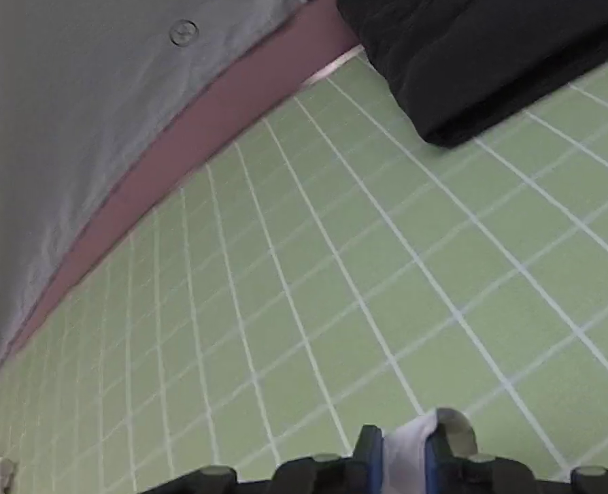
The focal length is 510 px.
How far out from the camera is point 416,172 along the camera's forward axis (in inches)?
12.22

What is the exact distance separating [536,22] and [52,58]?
0.447 metres

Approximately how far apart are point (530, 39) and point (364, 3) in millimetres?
190

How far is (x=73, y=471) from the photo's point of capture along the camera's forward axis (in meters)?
0.340

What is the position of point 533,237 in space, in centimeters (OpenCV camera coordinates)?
(10.9, -0.6, 22.5)

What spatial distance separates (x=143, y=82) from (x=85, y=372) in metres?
0.293

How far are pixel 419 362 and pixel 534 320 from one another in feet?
0.181

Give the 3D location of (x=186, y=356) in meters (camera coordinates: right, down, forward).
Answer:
(-0.082, 0.072, 0.334)

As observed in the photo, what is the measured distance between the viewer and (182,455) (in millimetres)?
275

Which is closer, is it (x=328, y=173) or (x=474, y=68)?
(x=474, y=68)

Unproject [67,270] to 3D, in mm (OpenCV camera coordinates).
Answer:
(-284, 19, 560)

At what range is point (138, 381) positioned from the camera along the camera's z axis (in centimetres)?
35.3

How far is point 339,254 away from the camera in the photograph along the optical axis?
0.303 meters

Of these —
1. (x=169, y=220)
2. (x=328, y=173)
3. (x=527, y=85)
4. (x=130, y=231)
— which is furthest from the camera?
(x=130, y=231)

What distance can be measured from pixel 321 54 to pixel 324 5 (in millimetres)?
55

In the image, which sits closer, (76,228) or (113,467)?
(113,467)

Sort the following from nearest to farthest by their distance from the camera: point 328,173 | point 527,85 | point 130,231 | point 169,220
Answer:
1. point 527,85
2. point 328,173
3. point 169,220
4. point 130,231

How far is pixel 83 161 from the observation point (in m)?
0.525

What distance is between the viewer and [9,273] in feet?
1.803

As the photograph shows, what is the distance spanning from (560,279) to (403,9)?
0.923 ft

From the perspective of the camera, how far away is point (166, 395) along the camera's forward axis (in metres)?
0.320

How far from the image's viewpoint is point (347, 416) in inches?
8.84

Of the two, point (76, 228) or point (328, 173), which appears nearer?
point (328, 173)
